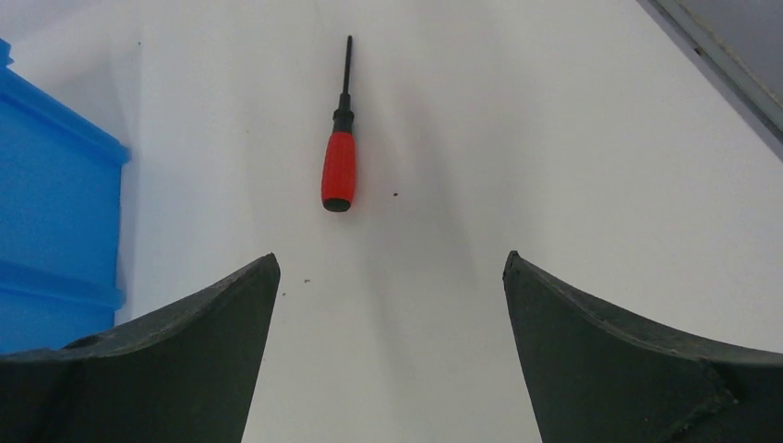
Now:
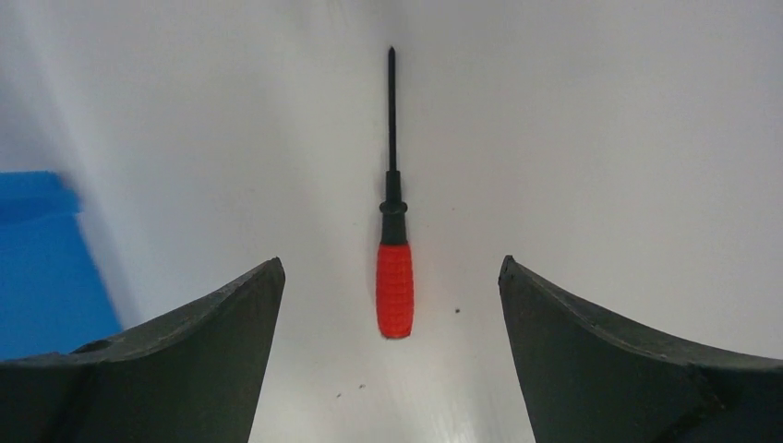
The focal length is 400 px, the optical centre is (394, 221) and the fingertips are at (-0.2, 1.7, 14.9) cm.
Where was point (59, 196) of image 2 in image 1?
[115, 150]
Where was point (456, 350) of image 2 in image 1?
[395, 226]
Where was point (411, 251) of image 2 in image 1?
[355, 144]
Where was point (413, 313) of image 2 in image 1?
[354, 188]
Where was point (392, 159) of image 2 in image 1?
[346, 89]
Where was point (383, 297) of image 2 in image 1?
[328, 171]
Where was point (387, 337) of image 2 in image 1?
[329, 207]
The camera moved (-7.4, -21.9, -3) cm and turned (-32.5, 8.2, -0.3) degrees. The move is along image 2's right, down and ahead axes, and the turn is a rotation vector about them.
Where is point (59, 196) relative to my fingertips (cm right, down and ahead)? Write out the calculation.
Same point in image 1: (115, 150)
Lens distortion: small
With the camera's turn undone = (115, 150) rotated by (32.5, -8.2, 0.3) degrees = (-113, -190)
Disparity in y = -190 - 196 = -386 px
Pixels from centre = -190 - 221 = -411 px
Depth = (focal length × move down - pixels from centre × move ahead) / disparity = (400 × (-21.9) - (-411) × (-3)) / (-386) = (-8760 - 1233) / (-386) = -9993 / (-386) = 25.9 cm
Right of the camera ≈ -22.1 cm
Down from the camera ≈ -1.7 cm
Offset = (right, down, depth) - fingertips = (-22.1, -1.7, 25.9) - (-0.2, 1.7, 14.9) = (-21.9, -3.4, 11.0) cm
Is that point where the fingertips would close? no
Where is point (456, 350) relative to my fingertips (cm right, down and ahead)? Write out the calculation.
Same point in image 1: (395, 226)
Lens distortion: small
With the camera's turn undone = (395, 226) rotated by (32.5, -8.2, 0.3) degrees = (331, -29)
Disparity in y = -29 - 350 = -379 px
Pixels from centre = -29 - 221 = -250 px
Depth = (focal length × move down - pixels from centre × move ahead) / disparity = (400 × (-21.9) - (-250) × (-3)) / (-379) = (-8760 - 750) / (-379) = -9510 / (-379) = 25.1 cm
Right of the camera = (x - centre x) × depth / focal length = (456 - 394) × 25.1 / 400 = 3.9 cm
Down from the camera = (y - centre y) × depth / focal length = (350 - 221) × 25.1 / 400 = 8.1 cm
Offset = (right, down, depth) - fingertips = (3.9, 8.1, 25.1) - (-0.2, 1.7, 14.9) = (4.1, 6.4, 10.2) cm
Is that point where the fingertips would close? no
